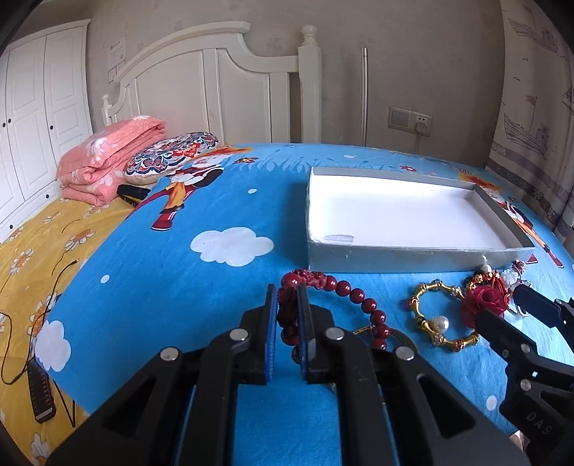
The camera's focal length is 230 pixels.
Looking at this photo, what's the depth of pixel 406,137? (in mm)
733 millimeters, roughly.
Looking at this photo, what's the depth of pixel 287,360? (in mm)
129 millimeters, roughly.
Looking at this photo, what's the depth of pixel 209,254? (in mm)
214 millimeters, roughly.
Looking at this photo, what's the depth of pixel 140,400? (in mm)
41 millimeters, roughly.
